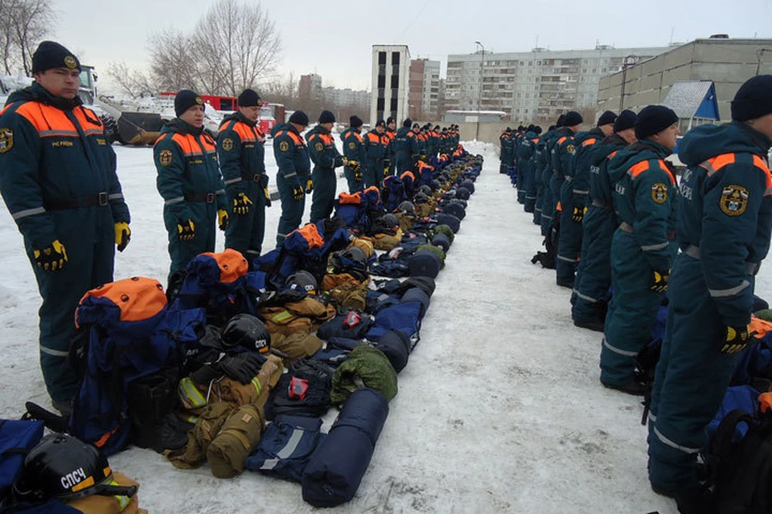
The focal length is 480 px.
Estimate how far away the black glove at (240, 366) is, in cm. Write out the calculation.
Endpoints: (216, 363), (264, 363)
Real span ≈ 30.4 cm
Span in pixels = 264 - 216 = 48 px
Depth = focal length × real span / span in pixels = 480 × 30.4 / 48 = 304.0 cm
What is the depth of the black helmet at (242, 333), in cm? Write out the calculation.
Endpoints: (219, 334), (270, 334)
Real span ≈ 35.0 cm
Span in pixels = 270 - 219 = 51 px
Depth = focal length × real span / span in pixels = 480 × 35.0 / 51 = 329.4 cm
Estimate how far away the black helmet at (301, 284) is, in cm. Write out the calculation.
Endpoints: (286, 280), (317, 290)
Real span ≈ 31.9 cm
Span in pixels = √((317 - 286)² + (290 - 280)²) = 33 px
Depth = focal length × real span / span in pixels = 480 × 31.9 / 33 = 464.0 cm
